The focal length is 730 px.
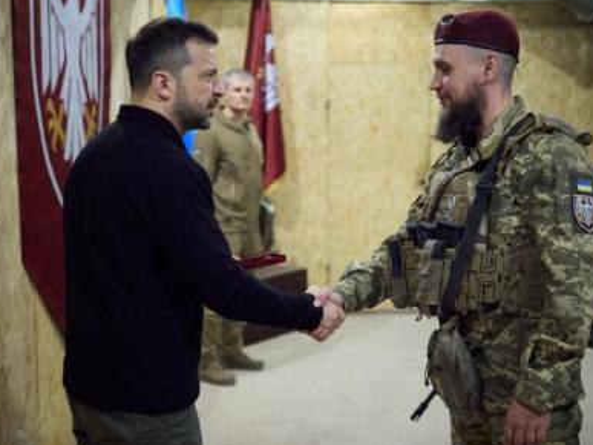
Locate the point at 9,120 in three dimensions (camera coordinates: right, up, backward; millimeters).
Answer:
(-1042, 370, -2693)

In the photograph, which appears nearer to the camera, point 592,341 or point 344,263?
point 592,341

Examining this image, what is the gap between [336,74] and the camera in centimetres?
636

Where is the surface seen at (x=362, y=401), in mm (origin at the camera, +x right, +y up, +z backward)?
(379, -1027, -4189)

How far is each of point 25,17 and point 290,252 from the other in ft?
13.0

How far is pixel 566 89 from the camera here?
21.1ft

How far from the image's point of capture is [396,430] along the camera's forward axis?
12.3 feet

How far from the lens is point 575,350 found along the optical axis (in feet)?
5.60

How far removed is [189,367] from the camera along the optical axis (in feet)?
5.78

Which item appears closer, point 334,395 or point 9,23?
point 9,23

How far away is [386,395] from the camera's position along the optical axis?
4.29 m

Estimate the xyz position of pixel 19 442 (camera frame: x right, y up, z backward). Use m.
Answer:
(-1.04, -0.82, -2.76)

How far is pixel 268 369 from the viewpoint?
4.85m

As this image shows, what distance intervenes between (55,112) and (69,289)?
54.4 inches

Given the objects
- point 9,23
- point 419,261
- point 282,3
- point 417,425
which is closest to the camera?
point 419,261

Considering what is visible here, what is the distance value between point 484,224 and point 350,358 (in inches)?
131

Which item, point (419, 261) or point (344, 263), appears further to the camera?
point (344, 263)

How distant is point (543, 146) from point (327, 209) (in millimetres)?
4679

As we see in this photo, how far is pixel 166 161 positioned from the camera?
1.68 meters

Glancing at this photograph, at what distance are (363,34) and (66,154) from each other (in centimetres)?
379

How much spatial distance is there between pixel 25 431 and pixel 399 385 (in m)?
2.35

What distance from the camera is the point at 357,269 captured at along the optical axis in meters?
2.28

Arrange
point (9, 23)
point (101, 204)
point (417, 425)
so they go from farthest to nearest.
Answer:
point (417, 425) → point (9, 23) → point (101, 204)
